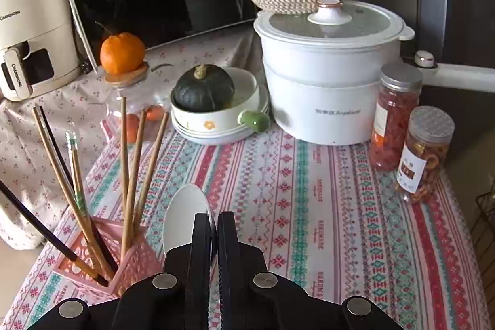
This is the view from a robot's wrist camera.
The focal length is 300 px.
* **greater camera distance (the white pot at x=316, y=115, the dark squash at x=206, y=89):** the dark squash
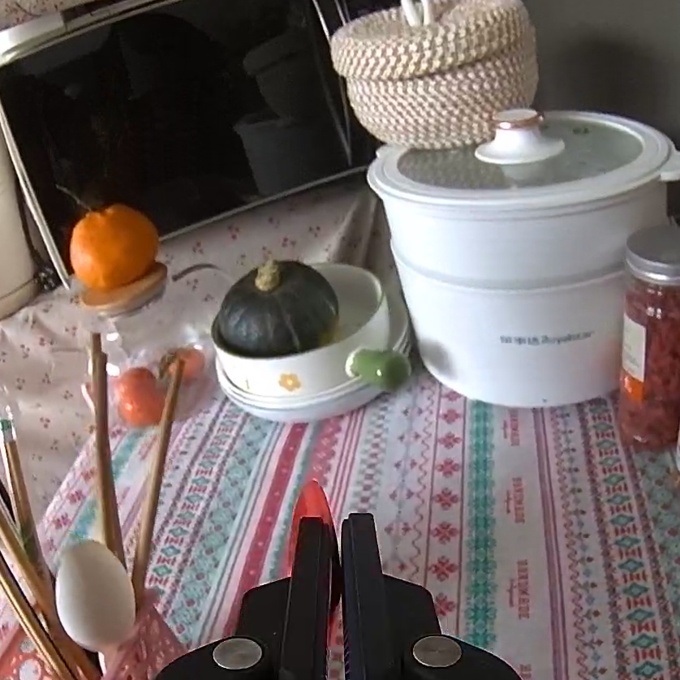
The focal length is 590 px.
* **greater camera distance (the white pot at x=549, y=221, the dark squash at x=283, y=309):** the dark squash
